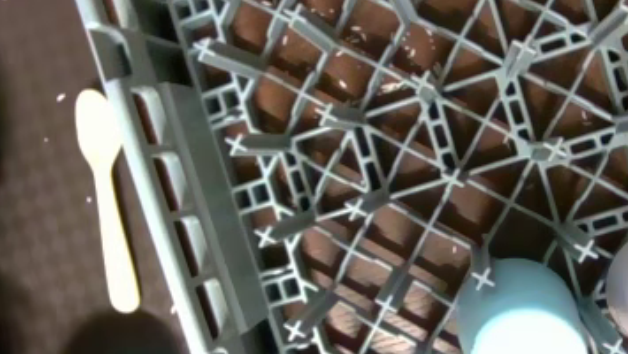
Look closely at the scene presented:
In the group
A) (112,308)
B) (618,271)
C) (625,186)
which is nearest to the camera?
(618,271)

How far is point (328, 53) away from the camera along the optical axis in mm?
377

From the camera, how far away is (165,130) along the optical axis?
359mm

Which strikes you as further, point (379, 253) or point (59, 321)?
point (59, 321)

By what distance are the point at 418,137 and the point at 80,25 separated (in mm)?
257

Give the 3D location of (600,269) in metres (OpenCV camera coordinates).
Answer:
(0.182, 0.059, 0.341)

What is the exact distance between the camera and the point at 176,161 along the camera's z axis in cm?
35.7

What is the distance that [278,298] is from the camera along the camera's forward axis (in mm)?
404

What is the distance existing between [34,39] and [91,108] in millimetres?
71

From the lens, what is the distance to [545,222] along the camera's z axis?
0.346 metres

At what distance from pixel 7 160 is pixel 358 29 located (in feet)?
0.927

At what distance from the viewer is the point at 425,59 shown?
14.78 inches

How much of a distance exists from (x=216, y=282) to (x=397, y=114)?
0.511 feet

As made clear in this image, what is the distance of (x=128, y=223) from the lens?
1.432 feet

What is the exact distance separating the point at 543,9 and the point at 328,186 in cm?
17.6

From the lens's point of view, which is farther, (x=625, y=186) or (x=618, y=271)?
(x=625, y=186)

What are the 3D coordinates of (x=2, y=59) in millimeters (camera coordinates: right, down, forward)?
(-227, -86, 462)

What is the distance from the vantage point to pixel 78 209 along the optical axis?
449mm

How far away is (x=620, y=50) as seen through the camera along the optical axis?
0.329 meters

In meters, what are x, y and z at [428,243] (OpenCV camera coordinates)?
(0.078, 0.045, 0.379)

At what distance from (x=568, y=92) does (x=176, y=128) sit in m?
0.241

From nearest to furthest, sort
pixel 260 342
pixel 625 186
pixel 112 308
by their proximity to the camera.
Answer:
pixel 625 186
pixel 260 342
pixel 112 308

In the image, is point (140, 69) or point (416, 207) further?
point (416, 207)
